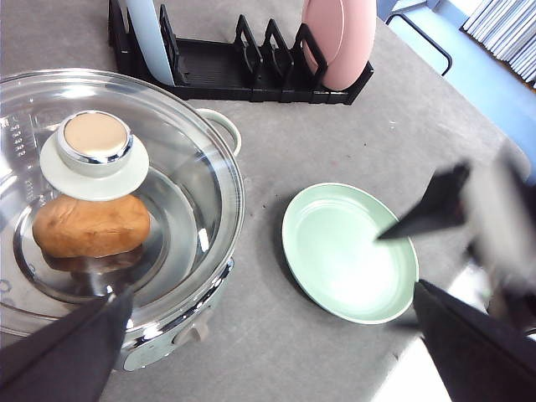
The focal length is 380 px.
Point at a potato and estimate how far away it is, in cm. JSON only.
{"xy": [90, 225], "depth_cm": 32.2}
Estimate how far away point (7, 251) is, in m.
0.341
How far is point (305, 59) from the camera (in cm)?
67.6
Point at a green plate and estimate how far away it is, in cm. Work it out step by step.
Position in the image: (347, 251)
Endpoints: (305, 188), (393, 319)
Size in pixels = sqrt((393 - 305)**2 + (319 - 188)**2) = 158 px
True size ~ 20.5 cm
Distance = focal length * true size / size in pixels = 380 * 20.5 / 158 = 49.3 cm
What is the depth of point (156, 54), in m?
0.464
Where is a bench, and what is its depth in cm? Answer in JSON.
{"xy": [318, 133], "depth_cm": 64.2}
